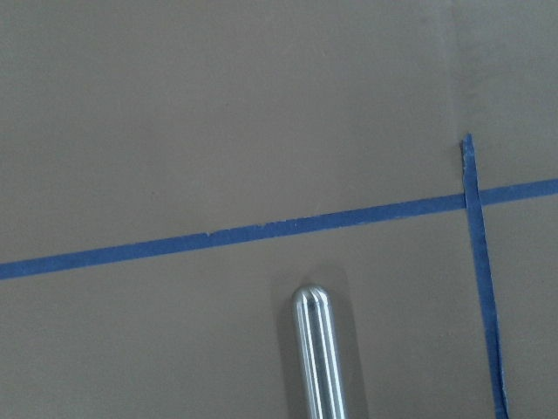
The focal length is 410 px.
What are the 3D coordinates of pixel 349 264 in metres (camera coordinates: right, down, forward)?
(0.044, 0.033, 0.253)

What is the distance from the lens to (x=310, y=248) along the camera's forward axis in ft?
0.83

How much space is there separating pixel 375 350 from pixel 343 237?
74 millimetres

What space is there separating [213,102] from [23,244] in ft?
0.48

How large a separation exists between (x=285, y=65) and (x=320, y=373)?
0.609ft

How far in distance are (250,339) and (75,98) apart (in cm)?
18.2

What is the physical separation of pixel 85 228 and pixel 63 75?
9.4 centimetres

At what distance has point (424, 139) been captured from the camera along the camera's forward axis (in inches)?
9.96

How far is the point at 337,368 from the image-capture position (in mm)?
240

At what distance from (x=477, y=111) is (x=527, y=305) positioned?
0.13 m

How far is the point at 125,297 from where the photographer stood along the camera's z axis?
250mm

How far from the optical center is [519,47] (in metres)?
0.25

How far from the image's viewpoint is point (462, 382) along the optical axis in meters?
0.26

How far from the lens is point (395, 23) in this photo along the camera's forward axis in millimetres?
251

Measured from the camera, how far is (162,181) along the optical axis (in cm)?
24.9

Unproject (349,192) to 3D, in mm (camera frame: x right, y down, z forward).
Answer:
(43, -12, 252)

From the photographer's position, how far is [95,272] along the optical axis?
249 millimetres

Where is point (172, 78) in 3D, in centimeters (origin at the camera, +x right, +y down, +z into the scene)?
(-6.6, -8.2, 24.8)
